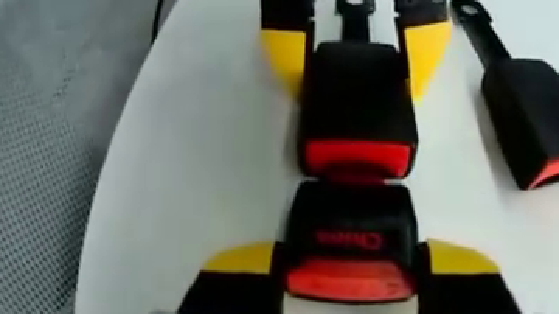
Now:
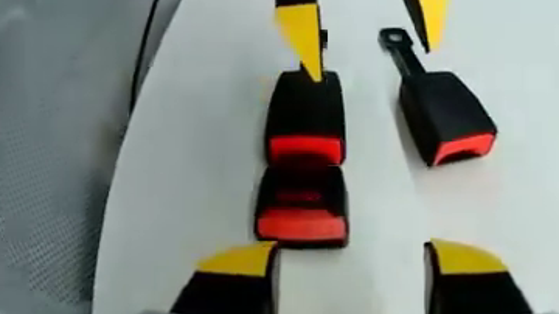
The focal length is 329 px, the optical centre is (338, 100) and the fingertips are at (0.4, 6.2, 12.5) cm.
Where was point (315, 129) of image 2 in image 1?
[369, 131]
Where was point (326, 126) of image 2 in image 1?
[384, 126]
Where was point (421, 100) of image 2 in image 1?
[515, 96]
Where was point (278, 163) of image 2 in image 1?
[318, 175]
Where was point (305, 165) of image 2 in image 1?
[356, 179]
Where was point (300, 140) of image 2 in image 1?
[348, 146]
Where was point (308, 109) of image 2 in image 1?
[357, 101]
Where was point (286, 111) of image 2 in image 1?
[325, 104]
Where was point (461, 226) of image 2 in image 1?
[558, 263]
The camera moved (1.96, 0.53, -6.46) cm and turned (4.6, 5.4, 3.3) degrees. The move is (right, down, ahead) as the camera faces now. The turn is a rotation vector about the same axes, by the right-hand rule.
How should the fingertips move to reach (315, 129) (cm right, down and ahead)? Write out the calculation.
Same point in image 1: (369, 131)
Lens distortion: small
Corrected for the turn = (369, 131) rotated by (-4.6, -5.4, -3.3) degrees = (341, 157)
Disparity in y = 157 − 129 = 28 px
Pixels from centre = 157 − 100 = 57 px
Depth = (focal length × move down − pixels from centre × move ahead) ÷ disparity = (329 × 0.53 − 57 × (-6.46)) ÷ 28 = (174.37 − (-368.22)) ÷ 28 = 542.59 ÷ 28 = 19.4 cm
Right of the camera = (x − centre x) × depth ÷ focal length = (315 − 338) × 19.4 ÷ 329 = -1.4 cm
Down from the camera = (y − centre y) × depth ÷ focal length = (129 − 100) × 19.4 ÷ 329 = 1.7 cm
Offset = (right, down, depth) − fingertips = (-1.4, 1.7, 19.4) − (0.4, 6.2, 12.5) = (-1.8, -4.5, 6.9) cm
Would closing now pinch that exact spot? no
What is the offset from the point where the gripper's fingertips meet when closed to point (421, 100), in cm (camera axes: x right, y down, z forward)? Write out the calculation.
Same point in image 1: (515, 96)
Lens distortion: too large to triangulate
Depth ≈ 22.0 cm
Right of the camera = (x − centre x) × depth ÷ focal length = (421 − 338) × 22.0 ÷ 329 = 5.6 cm
Down from the camera = (y − centre y) × depth ÷ focal length = (100 − 100) × 22.0 ÷ 329 = 0.0 cm
Offset = (right, down, depth) − fingertips = (5.6, 0.0, 22.0) − (0.4, 6.2, 12.5) = (5.2, -6.2, 9.5) cm
Would closing now pinch that exact spot? no
